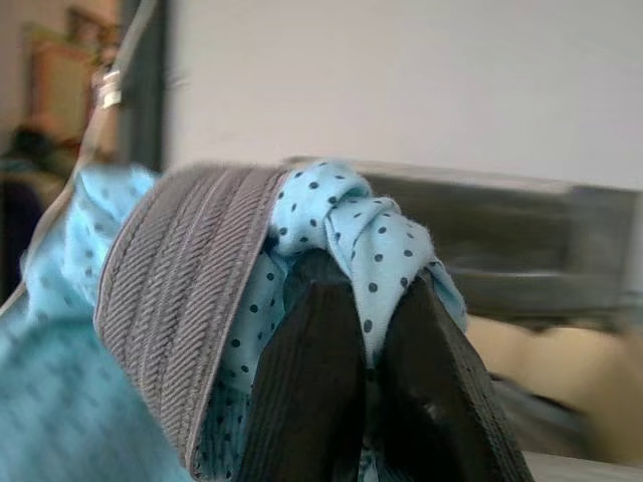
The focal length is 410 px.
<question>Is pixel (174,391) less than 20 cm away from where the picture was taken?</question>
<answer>Yes.</answer>
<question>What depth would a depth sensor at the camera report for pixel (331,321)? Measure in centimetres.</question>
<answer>6.4</answer>
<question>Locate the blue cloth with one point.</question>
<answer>(373,241)</answer>
